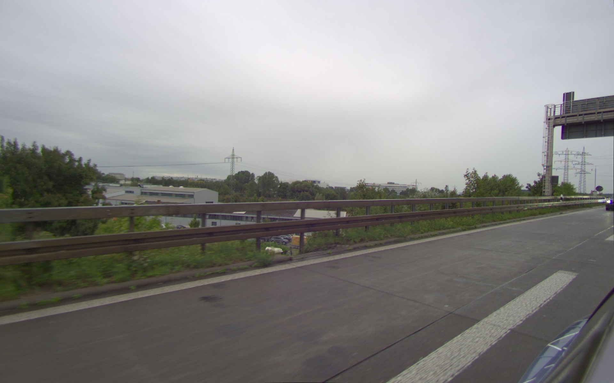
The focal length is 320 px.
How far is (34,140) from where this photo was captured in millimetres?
32866

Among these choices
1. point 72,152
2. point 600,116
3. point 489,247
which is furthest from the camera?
point 72,152

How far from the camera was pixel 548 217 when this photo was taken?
17286 mm

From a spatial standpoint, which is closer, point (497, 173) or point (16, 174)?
point (16, 174)

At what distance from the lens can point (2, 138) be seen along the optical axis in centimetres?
3211

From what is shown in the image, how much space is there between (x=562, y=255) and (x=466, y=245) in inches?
78.9

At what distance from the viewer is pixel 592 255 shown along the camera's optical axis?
7.30m

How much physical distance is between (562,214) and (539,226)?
9548 mm

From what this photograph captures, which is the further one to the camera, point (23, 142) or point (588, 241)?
point (23, 142)

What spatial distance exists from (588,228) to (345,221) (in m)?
11.0

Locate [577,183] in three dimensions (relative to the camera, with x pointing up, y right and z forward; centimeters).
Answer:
(63, 3726, 4306)

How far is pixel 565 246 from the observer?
27.4 feet

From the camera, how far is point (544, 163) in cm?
3006

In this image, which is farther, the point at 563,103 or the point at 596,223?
the point at 563,103

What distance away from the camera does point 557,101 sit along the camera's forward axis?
2962cm

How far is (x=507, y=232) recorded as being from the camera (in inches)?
431

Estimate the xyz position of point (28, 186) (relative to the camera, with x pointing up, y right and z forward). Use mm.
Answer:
(136, -26121, 30230)

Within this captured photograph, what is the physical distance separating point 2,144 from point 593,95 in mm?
56991

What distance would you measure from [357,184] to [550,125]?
20807 millimetres

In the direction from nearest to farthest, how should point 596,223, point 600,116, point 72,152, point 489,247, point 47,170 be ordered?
1. point 489,247
2. point 596,223
3. point 600,116
4. point 47,170
5. point 72,152

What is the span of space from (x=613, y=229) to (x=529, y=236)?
490 centimetres

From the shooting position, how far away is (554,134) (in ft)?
97.3

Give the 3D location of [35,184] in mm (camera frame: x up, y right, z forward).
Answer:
(257, -25983, 30791)
